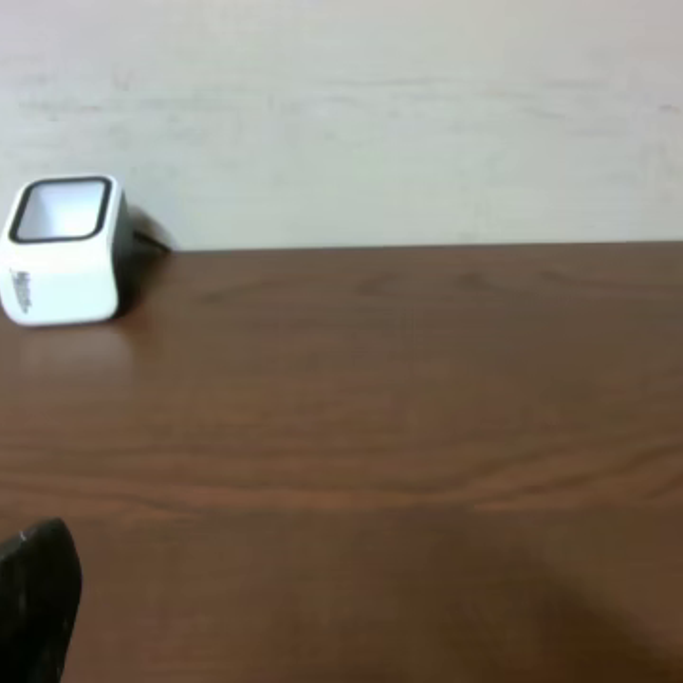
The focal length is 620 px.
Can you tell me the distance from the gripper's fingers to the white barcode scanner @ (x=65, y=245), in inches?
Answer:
17.7
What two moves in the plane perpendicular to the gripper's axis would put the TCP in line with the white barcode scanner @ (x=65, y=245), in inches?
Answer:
left: 9.4 / down: 2.2
